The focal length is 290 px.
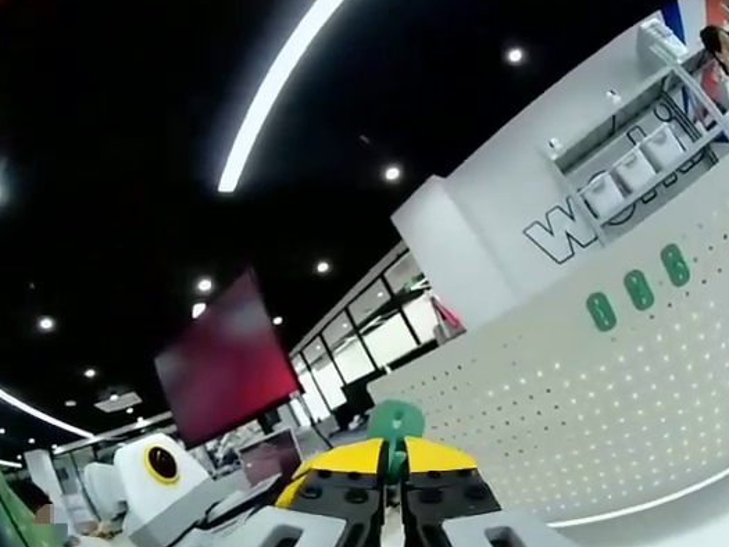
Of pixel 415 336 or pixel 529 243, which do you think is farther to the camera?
pixel 415 336

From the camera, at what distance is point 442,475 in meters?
0.076

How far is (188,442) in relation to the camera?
2.471ft

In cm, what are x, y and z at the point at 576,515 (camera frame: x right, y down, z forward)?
(30.9, 35.5, 23.2)

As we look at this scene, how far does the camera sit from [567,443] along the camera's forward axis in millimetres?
261

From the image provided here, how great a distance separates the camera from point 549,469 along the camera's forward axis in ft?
0.907

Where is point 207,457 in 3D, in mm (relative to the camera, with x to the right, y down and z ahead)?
(-3351, 3608, 4512)

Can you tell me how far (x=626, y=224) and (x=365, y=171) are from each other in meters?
2.689

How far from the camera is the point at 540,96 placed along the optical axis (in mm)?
2077

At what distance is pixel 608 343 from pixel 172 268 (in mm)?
3661

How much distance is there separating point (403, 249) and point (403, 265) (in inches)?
9.25

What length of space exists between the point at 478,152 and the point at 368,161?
1.162 meters

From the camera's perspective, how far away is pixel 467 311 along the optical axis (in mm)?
2662

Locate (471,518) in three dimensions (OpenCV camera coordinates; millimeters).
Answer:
(26, 62, 52)

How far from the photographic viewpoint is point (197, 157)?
6.539 ft

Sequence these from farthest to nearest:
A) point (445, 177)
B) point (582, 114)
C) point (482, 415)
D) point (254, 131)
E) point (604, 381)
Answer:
point (445, 177) → point (582, 114) → point (254, 131) → point (482, 415) → point (604, 381)

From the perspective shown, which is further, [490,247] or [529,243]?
[490,247]

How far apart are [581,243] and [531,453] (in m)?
2.442

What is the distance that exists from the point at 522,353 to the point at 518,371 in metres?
0.026

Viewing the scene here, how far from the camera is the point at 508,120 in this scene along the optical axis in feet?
7.778

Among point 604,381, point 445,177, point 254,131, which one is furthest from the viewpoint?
point 445,177

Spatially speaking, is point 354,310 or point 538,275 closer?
point 538,275

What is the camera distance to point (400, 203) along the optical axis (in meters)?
3.558
